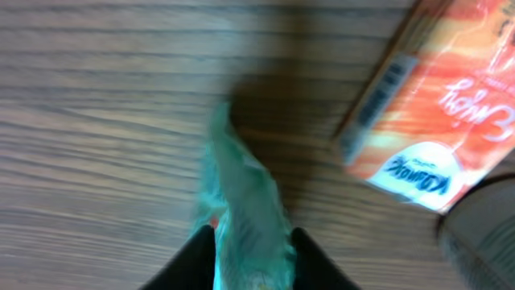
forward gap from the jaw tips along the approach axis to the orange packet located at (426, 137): 16 millimeters
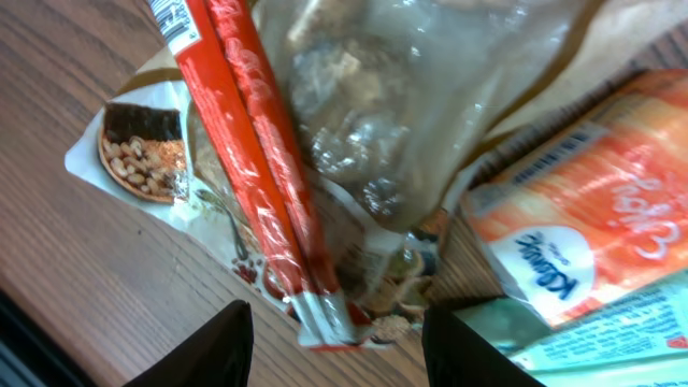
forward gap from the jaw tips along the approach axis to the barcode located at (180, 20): 34 millimeters
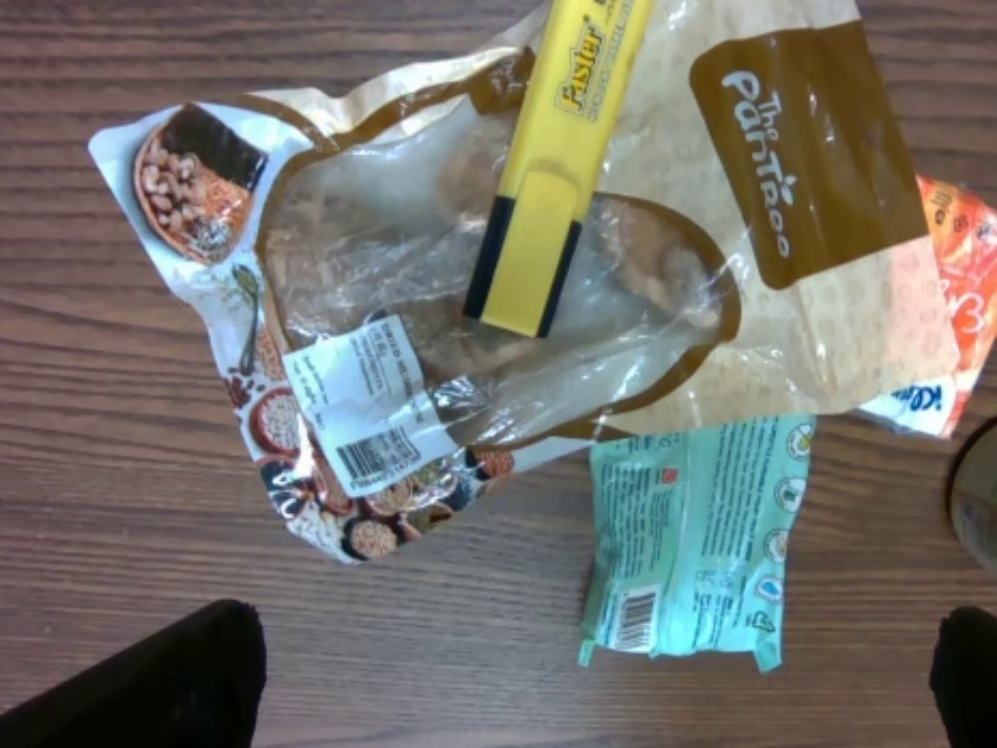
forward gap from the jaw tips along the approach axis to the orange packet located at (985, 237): 145 millimeters
